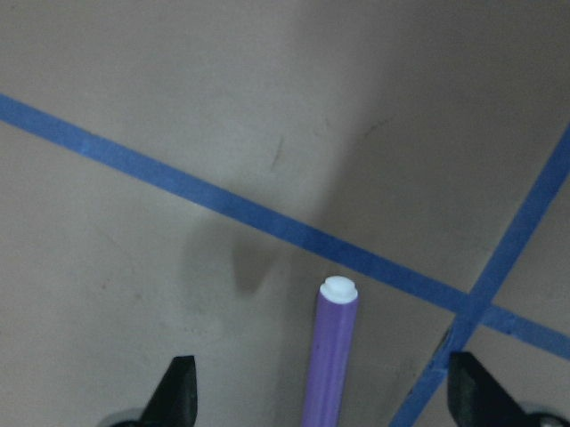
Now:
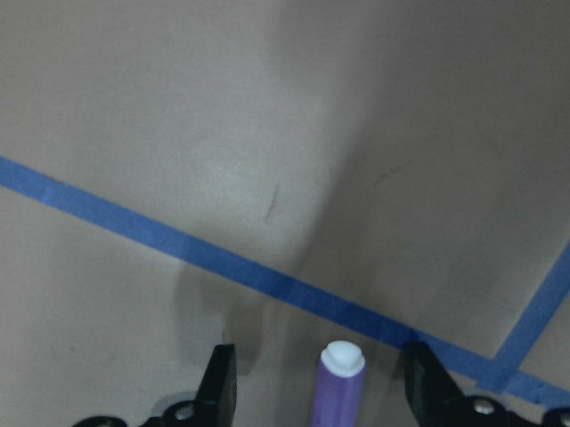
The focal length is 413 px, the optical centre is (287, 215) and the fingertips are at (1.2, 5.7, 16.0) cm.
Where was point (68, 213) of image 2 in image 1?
[102, 163]
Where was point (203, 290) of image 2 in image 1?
[218, 232]
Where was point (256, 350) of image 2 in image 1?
[264, 285]
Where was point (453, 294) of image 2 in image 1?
[434, 235]
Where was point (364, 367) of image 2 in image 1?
[357, 297]
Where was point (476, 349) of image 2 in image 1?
[454, 284]
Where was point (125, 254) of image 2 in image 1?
[151, 200]
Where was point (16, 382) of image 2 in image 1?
[54, 317]
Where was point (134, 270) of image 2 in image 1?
[159, 215]
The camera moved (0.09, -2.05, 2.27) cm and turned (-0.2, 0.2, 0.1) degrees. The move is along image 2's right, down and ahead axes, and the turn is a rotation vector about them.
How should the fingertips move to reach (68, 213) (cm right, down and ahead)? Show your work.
Same point in image 1: (102, 163)
Lens distortion: small
Without the rotation = (102, 163) rotated by (0.2, -0.2, -0.1) degrees = (100, 162)
Parallax in y = 162 - 213 = -51 px
Pixels from centre = 162 - 215 = -53 px
Depth = (focal length * move down - pixels from centre * move ahead) / parallax = (413 * (-2.05) - (-53) * 2.27) / (-51) = (-846.65 - (-120.31)) / (-51) = -726.34 / (-51) = 14.2 cm
Right of the camera = (x - centre x) * depth / focal length = (68 - 287) * 14.2 / 413 = -7.5 cm
Down from the camera = (y - centre y) * depth / focal length = (213 - 215) * 14.2 / 413 = -0.1 cm
Offset = (right, down, depth) - fingertips = (-7.5, -0.1, 14.2) - (1.2, 5.7, 16.0) = (-8.7, -5.8, -1.8) cm
Between the fingers? no
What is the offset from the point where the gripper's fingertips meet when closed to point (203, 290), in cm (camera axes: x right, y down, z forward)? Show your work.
Same point in image 1: (218, 232)
Lens distortion: small
Without the rotation = (218, 232) rotated by (0.2, -0.2, -0.1) degrees = (217, 231)
Parallax in y = 231 - 290 = -59 px
Pixels from centre = 231 - 215 = 16 px
Depth = (focal length * move down - pixels from centre * move ahead) / parallax = (413 * (-2.05) - 16 * 2.27) / (-59) = (-846.65 - 36.32) / (-59) = -882.97 / (-59) = 15.0 cm
Right of the camera = (x - centre x) * depth / focal length = (203 - 287) * 15.0 / 413 = -3.1 cm
Down from the camera = (y - centre y) * depth / focal length = (290 - 215) * 15.0 / 413 = 2.7 cm
Offset = (right, down, depth) - fingertips = (-3.1, 2.7, 15.0) - (1.2, 5.7, 16.0) = (-4.3, -3.0, -1.0) cm
Between the fingers? no
